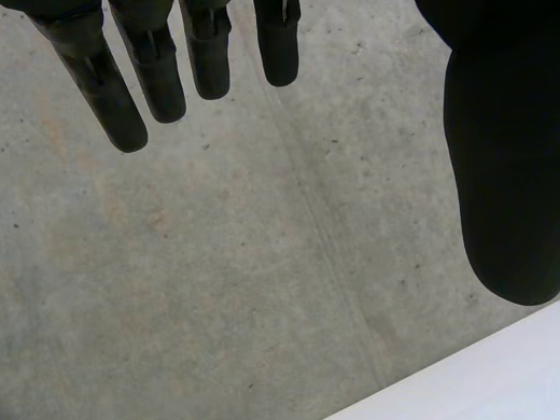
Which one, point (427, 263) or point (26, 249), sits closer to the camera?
point (26, 249)

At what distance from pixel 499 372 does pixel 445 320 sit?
14.6cm

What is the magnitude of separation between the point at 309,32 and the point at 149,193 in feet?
1.29

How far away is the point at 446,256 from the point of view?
0.75 metres

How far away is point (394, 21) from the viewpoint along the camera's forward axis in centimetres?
78.6

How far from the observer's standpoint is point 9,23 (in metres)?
0.67

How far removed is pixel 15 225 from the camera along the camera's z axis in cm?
63.8

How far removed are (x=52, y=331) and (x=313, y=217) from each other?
443 mm

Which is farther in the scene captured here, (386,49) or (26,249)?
(386,49)

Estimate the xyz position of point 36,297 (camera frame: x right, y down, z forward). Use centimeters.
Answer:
(-36.6, 13.2, 63.1)

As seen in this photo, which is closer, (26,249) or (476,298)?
(26,249)

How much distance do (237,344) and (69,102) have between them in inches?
18.22

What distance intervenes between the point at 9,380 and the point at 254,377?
1.190 ft

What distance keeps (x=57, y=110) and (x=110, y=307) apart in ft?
1.04

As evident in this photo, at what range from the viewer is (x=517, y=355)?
625 mm

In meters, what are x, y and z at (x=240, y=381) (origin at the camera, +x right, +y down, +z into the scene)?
(-0.063, 0.276, 0.666)

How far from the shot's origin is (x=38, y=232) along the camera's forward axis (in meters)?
0.64

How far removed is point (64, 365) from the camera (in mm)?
626

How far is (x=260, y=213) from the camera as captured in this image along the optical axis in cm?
70.3

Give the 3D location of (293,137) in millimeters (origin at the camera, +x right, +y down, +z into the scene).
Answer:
(23, -123, 728)

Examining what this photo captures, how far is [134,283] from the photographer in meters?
0.66
